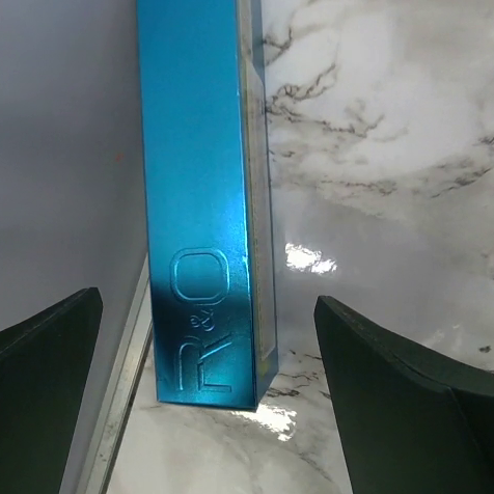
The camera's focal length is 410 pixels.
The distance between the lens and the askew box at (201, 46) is 5.9 in.
